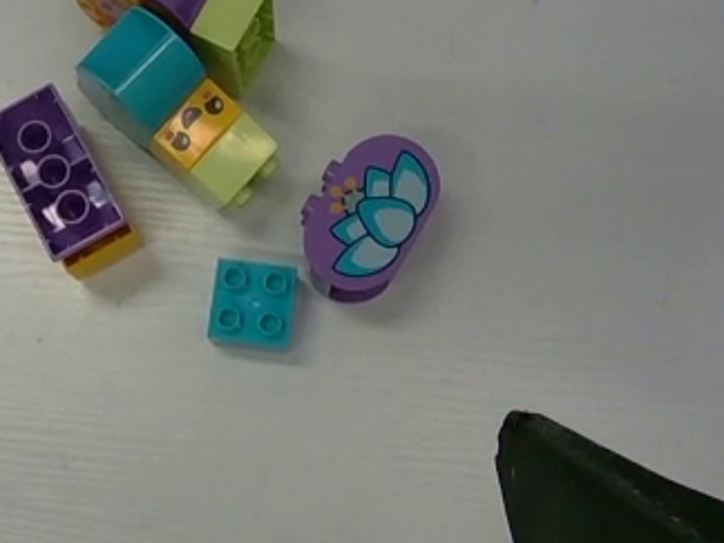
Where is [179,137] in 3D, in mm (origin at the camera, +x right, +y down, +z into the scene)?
(-69, -51, 328)

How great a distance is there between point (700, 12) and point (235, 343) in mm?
238

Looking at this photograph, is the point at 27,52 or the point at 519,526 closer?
the point at 519,526

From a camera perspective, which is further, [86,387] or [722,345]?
[722,345]

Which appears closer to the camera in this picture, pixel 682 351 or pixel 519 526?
pixel 519 526

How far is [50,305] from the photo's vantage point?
34.9cm

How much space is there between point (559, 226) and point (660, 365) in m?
0.066

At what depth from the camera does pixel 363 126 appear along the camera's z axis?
374 millimetres

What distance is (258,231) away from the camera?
0.362 m

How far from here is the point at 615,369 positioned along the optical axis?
36.0cm

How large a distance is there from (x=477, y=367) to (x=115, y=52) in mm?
184

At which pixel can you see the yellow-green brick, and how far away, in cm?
(233, 168), 33.4 cm

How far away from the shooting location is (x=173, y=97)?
32.3cm

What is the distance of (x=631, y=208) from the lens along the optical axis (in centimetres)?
37.4

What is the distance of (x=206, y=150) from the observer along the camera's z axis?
1.087ft

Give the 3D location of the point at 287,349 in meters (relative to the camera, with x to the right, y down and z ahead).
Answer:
(-0.031, 0.031, 0.352)

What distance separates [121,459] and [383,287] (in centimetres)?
12.4

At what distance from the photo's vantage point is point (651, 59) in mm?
388
